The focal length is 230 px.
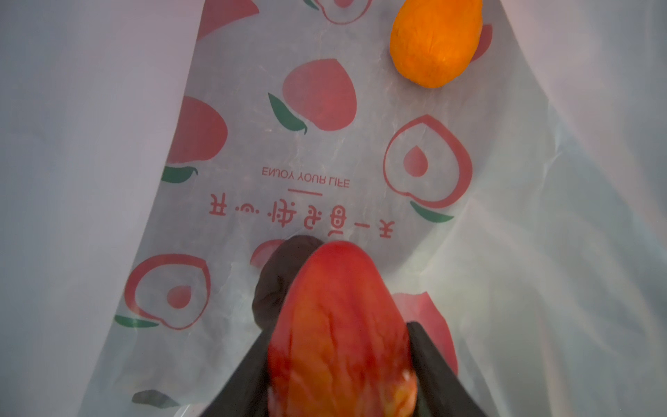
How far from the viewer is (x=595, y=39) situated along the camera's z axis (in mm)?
182

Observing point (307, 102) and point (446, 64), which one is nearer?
point (446, 64)

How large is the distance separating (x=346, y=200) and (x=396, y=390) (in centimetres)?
12.2

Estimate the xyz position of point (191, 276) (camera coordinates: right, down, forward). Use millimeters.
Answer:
(-108, 49, 176)

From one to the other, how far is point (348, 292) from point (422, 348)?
0.030 m

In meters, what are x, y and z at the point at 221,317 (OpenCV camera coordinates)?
(-0.085, 0.079, 0.175)

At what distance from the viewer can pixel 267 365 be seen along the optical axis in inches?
2.95

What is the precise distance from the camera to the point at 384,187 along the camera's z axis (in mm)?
178

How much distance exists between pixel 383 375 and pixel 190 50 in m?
0.231

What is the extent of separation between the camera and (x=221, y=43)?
180mm

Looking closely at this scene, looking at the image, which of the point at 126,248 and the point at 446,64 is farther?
the point at 126,248

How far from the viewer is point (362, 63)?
181 millimetres

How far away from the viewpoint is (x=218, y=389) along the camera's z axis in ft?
0.571

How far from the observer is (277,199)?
0.178 metres

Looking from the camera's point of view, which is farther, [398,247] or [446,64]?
[398,247]

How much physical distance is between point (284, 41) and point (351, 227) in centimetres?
14.4

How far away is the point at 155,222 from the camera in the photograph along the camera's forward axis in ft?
0.580

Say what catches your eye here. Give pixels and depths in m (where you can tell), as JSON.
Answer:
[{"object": "tangerine", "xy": [435, 43], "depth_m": 0.143}, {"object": "red-orange fruit", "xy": [336, 295], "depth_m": 0.078}, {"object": "dark round fruit", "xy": [278, 284]}]
